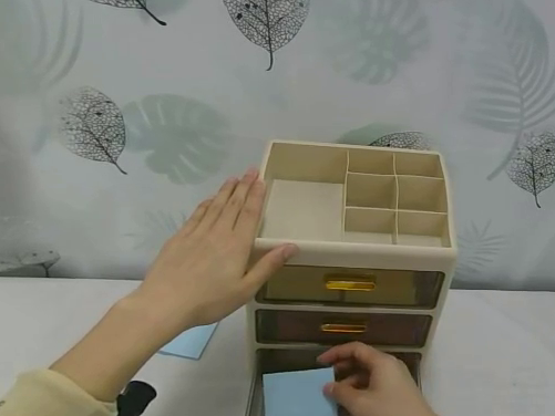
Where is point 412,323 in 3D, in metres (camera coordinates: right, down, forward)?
(0.147, 0.141, 0.569)

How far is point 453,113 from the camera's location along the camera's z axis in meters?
0.635

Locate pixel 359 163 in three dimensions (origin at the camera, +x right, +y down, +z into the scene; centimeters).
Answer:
(9.1, -5.5, 58.4)

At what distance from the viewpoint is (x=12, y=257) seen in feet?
2.672

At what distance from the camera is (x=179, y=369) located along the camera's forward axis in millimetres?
687

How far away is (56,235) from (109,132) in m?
0.184

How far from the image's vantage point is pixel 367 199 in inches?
21.85

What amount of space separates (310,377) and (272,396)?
0.157ft

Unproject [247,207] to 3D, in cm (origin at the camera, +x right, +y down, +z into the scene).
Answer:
(-2.7, -0.1, 52.1)

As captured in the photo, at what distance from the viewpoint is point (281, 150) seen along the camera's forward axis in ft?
2.007

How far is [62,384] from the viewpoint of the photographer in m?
0.404

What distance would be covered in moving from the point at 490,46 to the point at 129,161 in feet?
1.626

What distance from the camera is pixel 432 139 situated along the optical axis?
2.146 ft

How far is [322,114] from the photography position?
0.659 m

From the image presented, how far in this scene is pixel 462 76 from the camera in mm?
604
